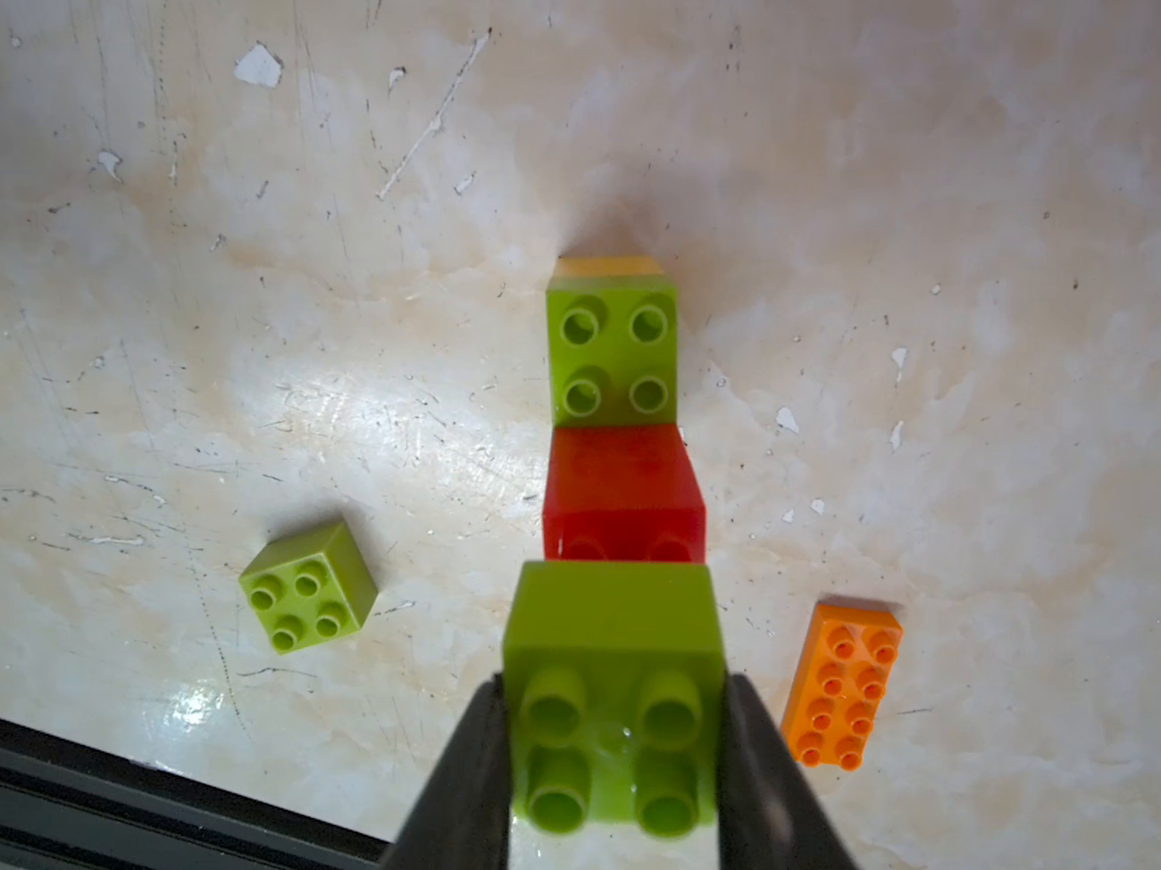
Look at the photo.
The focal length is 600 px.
The orange brick seen at [851, 650] stays where it is. Does the green top brick seen at [606, 315] need to be moved left or right to reach it? right
Reply with right or left: which side of the small green brick seen at [309, 586] is the orange brick seen at [851, 650] on in the image? right
Down or up: in the picture, where is the green top brick seen at [606, 315] compared with the orange brick seen at [851, 650]? up
Is the orange brick seen at [851, 650] under 3 inches wide? Yes or no? yes
On screen, must the small green brick seen at [309, 586] move down or up to reach the green top brick seen at [606, 315]? up
Would a robot that picked up the green top brick seen at [606, 315] and carried it to the orange brick seen at [851, 650] need to move it farther from the camera or closer to the camera? farther
